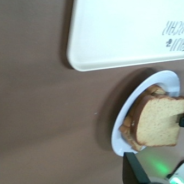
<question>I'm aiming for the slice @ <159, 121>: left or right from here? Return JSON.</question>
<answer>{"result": "right"}</answer>
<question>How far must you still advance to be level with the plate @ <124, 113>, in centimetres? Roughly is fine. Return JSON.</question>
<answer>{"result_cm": 26}</answer>
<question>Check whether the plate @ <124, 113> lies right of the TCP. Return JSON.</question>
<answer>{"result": true}</answer>
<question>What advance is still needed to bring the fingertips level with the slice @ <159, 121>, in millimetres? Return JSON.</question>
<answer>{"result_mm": 263}</answer>
